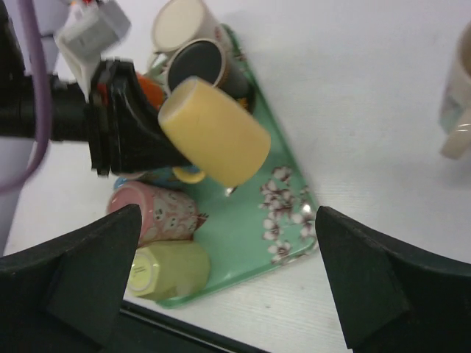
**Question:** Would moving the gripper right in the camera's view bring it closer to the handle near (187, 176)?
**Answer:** No

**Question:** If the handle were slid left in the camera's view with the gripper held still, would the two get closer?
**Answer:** No

